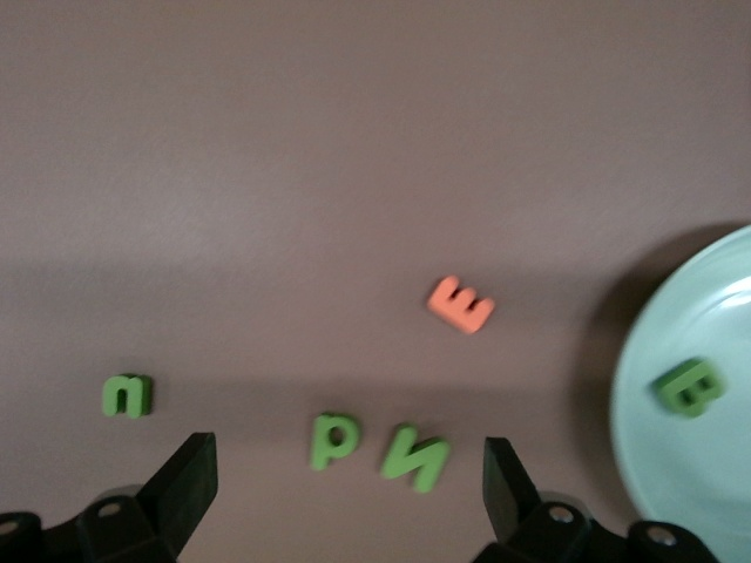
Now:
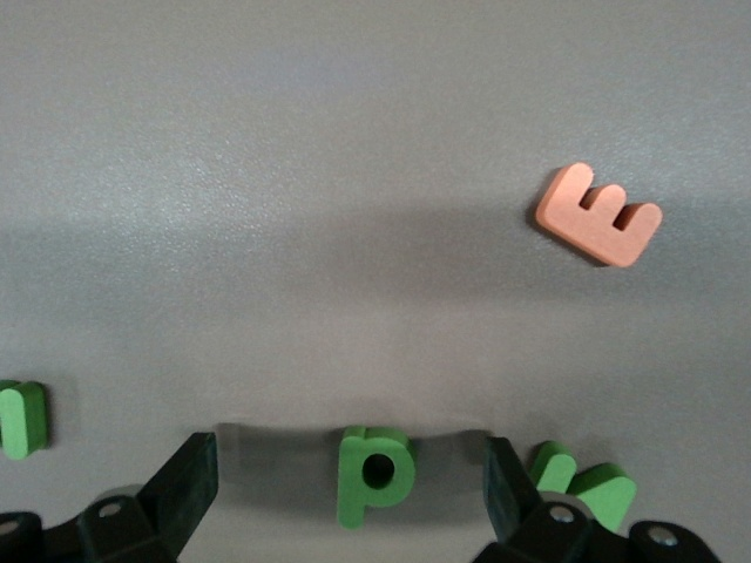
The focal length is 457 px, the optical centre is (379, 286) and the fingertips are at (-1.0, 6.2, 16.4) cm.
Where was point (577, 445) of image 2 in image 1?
[423, 424]
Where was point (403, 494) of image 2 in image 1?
[348, 450]
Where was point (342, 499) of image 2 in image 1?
[315, 452]
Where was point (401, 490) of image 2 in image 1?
[348, 448]
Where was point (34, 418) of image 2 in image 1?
[145, 395]
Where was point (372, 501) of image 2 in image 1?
[332, 454]
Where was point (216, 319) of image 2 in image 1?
[250, 339]
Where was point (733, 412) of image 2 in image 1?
[519, 412]
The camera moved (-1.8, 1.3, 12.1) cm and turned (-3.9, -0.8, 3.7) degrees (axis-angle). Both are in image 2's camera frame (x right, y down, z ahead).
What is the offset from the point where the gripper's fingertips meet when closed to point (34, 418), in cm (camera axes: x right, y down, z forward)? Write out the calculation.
Match in image 1: (145, 395)
Lens distortion: small
Corrected for the turn = (145, 395) rotated by (3.9, 0.8, -3.7) degrees = (163, 376)
Parallax in x = 163 − 34 = 129 px
Pixels from centre = 163 − 379 = -216 px
Depth = (focal length × move right − pixels from centre × move ahead) ÷ parallax = (457 × (-1.8) − (-216) × 12.1) ÷ 129 = (-822.6 − (-2613.6)) ÷ 129 = 1791 ÷ 129 = 13.9 cm
Right of the camera = (x − centre x) × depth ÷ focal length = (34 − 379) × 13.9 ÷ 457 = -10.5 cm
Down from the camera = (y − centre y) × depth ÷ focal length = (418 − 286) × 13.9 ÷ 457 = 4.0 cm
From the fingertips = (right, down, depth) − fingertips = (-10.5, 4.0, 13.9) − (-1.0, 6.2, 16.4) = (-9.5, -2.2, -2.5) cm
Would the fingertips close on that exact spot? no
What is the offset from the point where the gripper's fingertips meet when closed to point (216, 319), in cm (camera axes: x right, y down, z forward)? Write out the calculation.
Match in image 1: (250, 339)
Lens distortion: small
Corrected for the turn = (250, 339) rotated by (3.9, 0.8, -3.7) degrees = (260, 315)
Parallax in x = 260 − 216 = 44 px
Pixels from centre = 260 − 379 = -119 px
Depth = (focal length × move right − pixels from centre × move ahead) ÷ parallax = (457 × (-1.8) − (-119) × 12.1) ÷ 44 = (-822.6 − (-1439.9)) ÷ 44 = 617.3 ÷ 44 = 14.0 cm
Right of the camera = (x − centre x) × depth ÷ focal length = (216 − 379) × 14.0 ÷ 457 = -5.0 cm
Down from the camera = (y − centre y) × depth ÷ focal length = (319 − 286) × 14.0 ÷ 457 = 1.0 cm
From the fingertips = (right, down, depth) − fingertips = (-5.0, 1.0, 14.0) − (-1.0, 6.2, 16.4) = (-4.0, -5.2, -2.4) cm
Would the fingertips close on that exact spot? no
